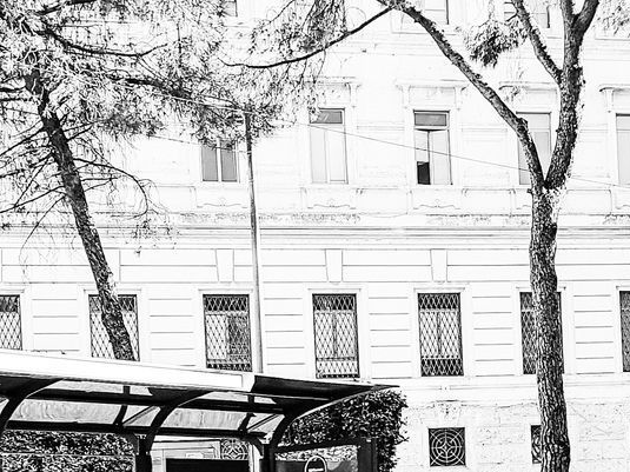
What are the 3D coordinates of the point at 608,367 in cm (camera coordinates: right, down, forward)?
(800, 362, 4399)

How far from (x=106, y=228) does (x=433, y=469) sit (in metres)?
11.2

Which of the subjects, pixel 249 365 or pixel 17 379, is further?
pixel 249 365

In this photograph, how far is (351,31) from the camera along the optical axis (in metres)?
27.5

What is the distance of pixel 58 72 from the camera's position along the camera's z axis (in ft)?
67.3

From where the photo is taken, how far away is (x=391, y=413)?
28240mm

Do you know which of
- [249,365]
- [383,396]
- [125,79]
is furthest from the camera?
[249,365]

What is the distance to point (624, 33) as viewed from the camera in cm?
4352

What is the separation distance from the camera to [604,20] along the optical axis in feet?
102

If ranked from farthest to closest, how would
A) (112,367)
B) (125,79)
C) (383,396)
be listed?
(383,396) > (125,79) > (112,367)

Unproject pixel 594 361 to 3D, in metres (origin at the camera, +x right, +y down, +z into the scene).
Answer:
(7.60, 3.45, 43.88)

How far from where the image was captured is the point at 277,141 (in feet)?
138

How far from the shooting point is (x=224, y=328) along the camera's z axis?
41.2 meters

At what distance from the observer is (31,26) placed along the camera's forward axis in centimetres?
2050

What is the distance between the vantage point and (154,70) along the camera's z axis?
21599 mm

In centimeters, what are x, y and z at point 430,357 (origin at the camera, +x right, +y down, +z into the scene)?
(308, 324, 4271)

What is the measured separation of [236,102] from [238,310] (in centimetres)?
1910

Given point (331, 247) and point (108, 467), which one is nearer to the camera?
point (108, 467)

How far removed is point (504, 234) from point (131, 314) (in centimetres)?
1052

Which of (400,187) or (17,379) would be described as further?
(400,187)

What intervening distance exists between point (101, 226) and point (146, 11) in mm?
15130

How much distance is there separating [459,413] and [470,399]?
1.66ft

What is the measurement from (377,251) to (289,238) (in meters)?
2.47
